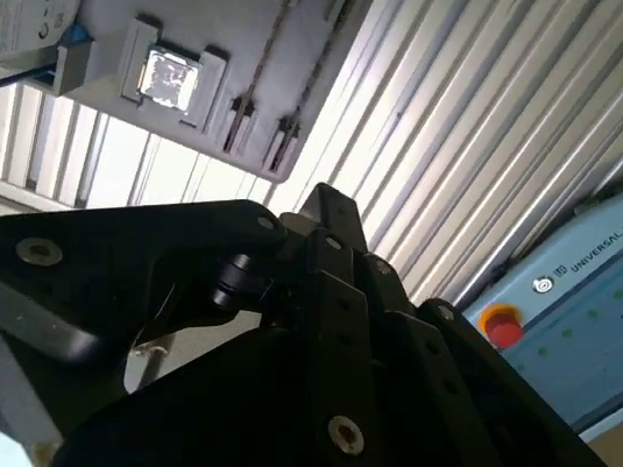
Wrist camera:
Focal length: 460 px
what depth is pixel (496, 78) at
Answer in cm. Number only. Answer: 32.7
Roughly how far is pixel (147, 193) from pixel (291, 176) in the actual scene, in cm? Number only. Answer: 11.8
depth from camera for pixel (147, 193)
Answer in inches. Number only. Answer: 14.7
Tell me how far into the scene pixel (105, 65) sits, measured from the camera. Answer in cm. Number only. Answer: 31.3
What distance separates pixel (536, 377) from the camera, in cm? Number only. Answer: 44.1
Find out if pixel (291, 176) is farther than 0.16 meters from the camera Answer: yep
